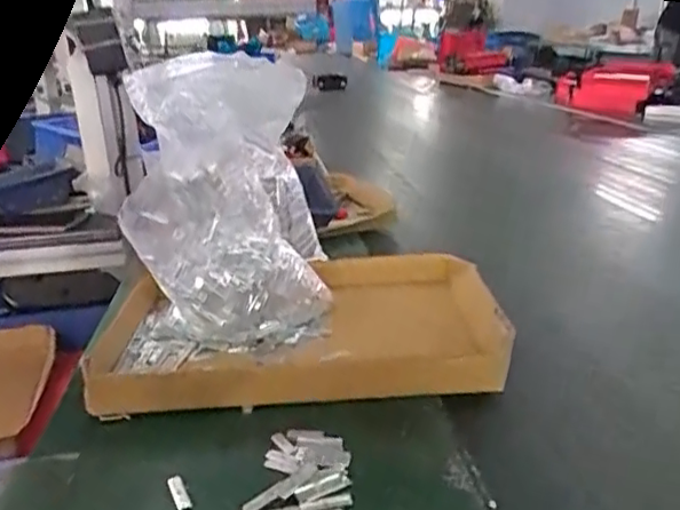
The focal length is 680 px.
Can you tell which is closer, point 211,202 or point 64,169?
point 211,202

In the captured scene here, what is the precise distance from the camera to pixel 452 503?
0.389 metres

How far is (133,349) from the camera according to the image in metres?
0.575

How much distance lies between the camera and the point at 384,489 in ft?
1.349

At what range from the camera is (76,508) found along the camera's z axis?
1.369 ft

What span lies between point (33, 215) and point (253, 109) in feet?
1.842

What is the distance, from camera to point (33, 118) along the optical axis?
102.5 centimetres

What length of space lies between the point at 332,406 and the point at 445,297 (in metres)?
0.201

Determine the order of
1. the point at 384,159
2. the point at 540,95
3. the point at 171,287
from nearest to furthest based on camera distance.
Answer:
the point at 171,287
the point at 384,159
the point at 540,95

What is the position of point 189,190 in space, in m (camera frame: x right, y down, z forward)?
(-0.135, -0.058, 0.606)

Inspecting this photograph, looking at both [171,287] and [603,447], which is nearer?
[171,287]

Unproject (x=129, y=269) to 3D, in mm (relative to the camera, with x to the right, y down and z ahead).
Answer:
(-277, 19, 894)

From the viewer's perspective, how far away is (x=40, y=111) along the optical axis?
101.9cm

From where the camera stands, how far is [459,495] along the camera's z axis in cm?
39.3

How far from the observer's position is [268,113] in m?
0.610

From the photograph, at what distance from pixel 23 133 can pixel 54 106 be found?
0.077 meters

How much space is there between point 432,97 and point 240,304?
5.682 feet

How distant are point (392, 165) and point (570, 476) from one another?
777 mm

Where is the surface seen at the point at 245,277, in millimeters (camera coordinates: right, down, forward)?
(-76, 18, 545)

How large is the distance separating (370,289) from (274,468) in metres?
0.273

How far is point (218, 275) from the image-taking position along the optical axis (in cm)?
52.9

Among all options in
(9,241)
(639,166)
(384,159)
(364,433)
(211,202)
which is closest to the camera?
(364,433)

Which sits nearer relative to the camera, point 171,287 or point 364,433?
point 364,433
